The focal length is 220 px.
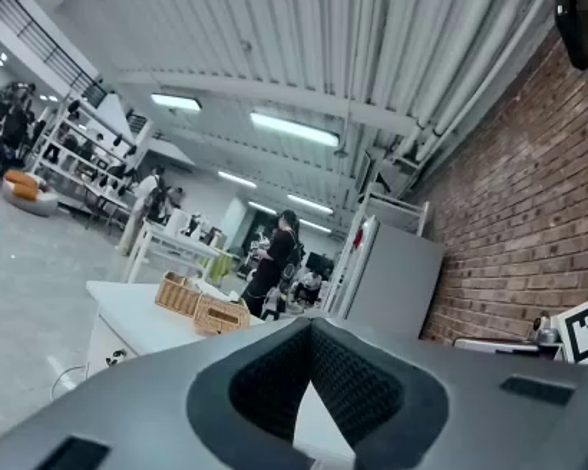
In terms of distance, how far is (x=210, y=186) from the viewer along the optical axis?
498.9 centimetres

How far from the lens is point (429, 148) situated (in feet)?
5.806

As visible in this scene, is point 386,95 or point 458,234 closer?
point 458,234

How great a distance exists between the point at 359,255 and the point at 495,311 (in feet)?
2.738

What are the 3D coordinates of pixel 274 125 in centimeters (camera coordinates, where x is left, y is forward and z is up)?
(26.3, 257.8, 141.2)

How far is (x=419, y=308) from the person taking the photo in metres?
1.262

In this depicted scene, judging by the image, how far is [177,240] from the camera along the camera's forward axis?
2016 mm

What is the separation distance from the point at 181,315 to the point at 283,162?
4.082 meters

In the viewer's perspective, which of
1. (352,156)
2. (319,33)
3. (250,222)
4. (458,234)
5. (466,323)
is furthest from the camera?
(250,222)

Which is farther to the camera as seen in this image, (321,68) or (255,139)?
(255,139)

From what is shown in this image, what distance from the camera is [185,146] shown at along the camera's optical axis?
4.729m

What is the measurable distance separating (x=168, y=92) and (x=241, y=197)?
8.967 feet

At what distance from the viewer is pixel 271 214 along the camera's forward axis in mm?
5034

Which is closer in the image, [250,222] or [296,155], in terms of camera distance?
[296,155]

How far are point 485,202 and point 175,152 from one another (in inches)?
228.02

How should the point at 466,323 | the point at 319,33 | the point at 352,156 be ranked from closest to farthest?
the point at 466,323
the point at 319,33
the point at 352,156

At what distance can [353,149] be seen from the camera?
10.250 feet

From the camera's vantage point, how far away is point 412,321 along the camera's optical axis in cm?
125.2

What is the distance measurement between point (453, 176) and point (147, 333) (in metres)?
2.250

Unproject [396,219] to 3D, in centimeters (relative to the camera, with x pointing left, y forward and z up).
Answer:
(-109.5, 216.6, 14.8)

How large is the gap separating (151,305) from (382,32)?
231.7cm

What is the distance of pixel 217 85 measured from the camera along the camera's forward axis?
8.186 ft

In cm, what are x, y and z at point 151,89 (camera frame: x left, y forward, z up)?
(279.0, 321.1, 270.1)
